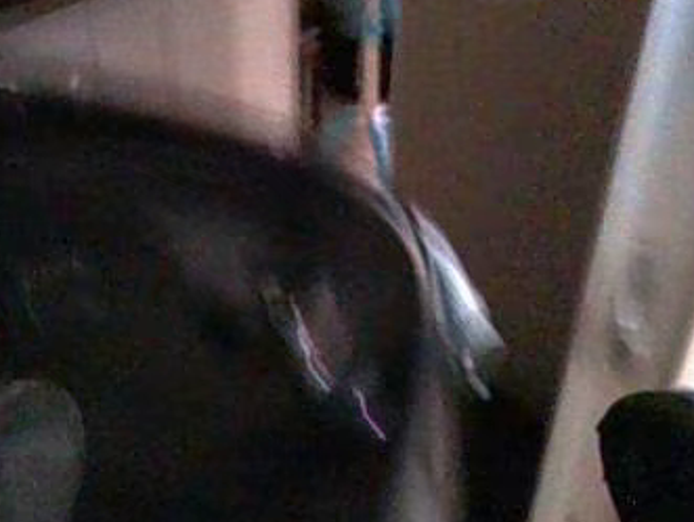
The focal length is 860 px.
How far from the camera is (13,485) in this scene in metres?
0.079

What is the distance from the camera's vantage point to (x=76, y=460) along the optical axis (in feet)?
0.320

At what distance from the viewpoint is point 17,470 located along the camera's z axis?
0.080 m

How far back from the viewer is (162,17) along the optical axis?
40.67 inches

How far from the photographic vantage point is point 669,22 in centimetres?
28.2

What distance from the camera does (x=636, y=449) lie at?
9.8cm

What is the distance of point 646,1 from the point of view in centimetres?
30.3

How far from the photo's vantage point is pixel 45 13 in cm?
87.8

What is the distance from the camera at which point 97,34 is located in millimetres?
936
